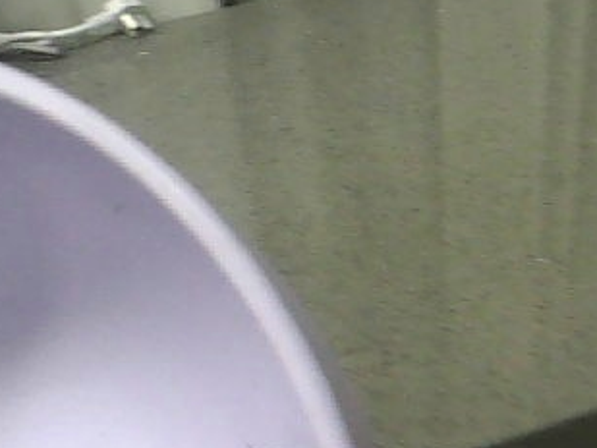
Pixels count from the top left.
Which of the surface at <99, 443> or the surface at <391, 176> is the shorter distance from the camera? The closer one is the surface at <99, 443>.
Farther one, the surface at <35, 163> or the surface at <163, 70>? The surface at <163, 70> is further away.
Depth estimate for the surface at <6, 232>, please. The surface at <6, 232> sits about 0.143 m away.
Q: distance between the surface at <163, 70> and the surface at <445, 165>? About 0.303 m, straight-line.
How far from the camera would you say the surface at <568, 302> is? I'd say 0.564 m.
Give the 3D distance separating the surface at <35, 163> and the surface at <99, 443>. About 0.050 m apart.
